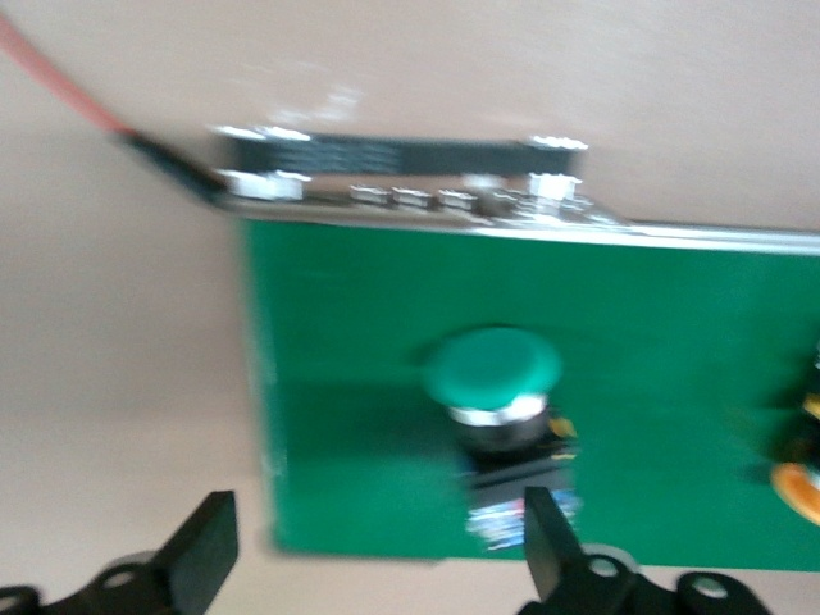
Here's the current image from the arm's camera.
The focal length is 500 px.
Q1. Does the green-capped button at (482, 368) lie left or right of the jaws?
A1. right

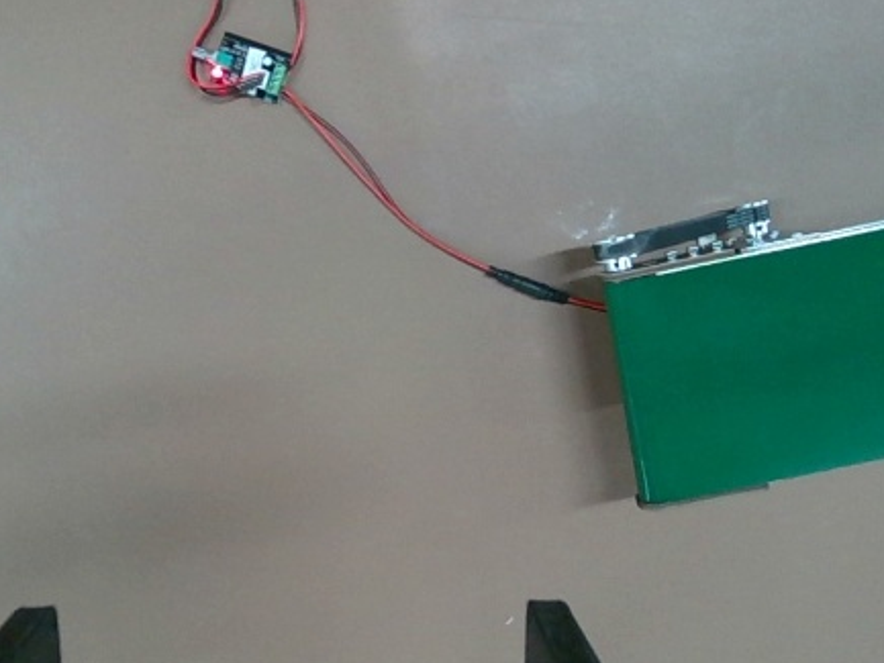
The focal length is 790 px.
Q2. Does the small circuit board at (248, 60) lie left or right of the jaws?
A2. left

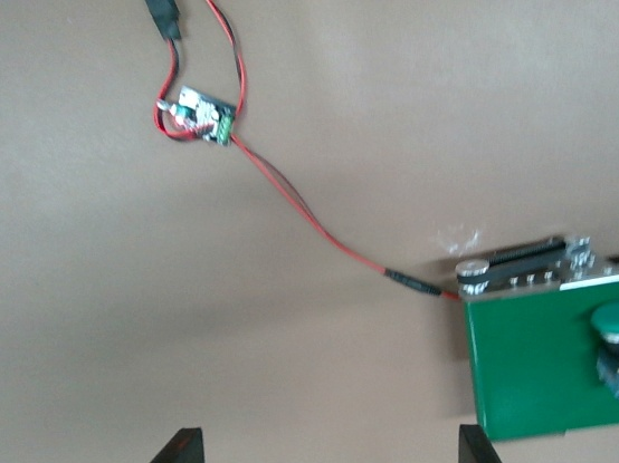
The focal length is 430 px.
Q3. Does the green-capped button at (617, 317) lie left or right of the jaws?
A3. right

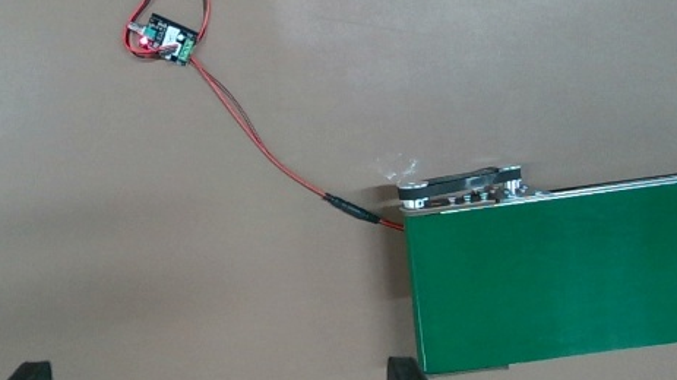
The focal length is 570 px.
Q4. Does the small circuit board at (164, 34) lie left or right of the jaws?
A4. left

